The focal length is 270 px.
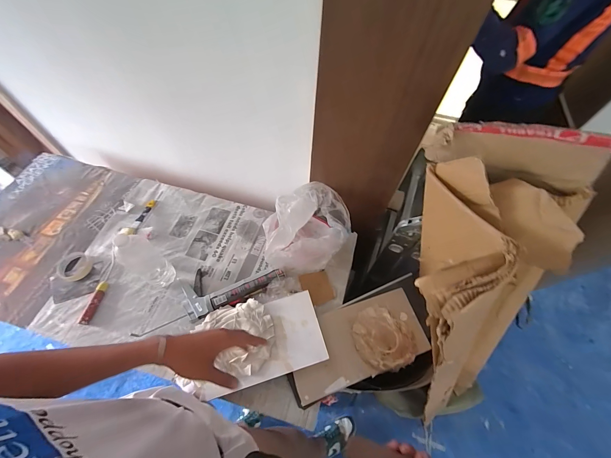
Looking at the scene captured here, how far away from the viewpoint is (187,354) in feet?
1.34

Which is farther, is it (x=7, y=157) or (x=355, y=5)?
(x=7, y=157)

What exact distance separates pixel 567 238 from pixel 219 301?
2.399ft

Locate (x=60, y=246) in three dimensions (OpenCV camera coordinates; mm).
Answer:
(-772, 55, 843)

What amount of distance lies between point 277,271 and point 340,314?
0.21 meters

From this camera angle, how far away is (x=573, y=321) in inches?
58.93

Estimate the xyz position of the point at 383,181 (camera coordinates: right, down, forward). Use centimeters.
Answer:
(21.5, -13.1, 74.1)

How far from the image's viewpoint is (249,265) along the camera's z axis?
0.82 meters

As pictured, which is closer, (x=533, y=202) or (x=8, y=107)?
(x=533, y=202)

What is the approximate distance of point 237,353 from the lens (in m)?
0.66

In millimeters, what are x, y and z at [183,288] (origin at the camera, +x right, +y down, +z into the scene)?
(-358, 173, 783)

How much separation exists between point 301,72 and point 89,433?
690 millimetres

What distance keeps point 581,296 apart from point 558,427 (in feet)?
2.41

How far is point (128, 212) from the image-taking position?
0.90m

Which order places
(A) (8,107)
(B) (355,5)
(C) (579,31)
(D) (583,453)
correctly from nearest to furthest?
(B) (355,5)
(C) (579,31)
(A) (8,107)
(D) (583,453)

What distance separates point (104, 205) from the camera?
91.6cm

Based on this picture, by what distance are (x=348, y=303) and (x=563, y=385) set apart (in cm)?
145.6

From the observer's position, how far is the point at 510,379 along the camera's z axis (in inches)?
52.28

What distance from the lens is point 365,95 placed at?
57.5 centimetres

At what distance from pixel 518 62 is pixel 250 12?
32.90 inches

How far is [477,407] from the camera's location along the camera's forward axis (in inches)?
49.47

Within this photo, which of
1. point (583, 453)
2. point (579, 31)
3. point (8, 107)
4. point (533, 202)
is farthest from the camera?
point (583, 453)

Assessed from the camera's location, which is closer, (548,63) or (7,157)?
(548,63)
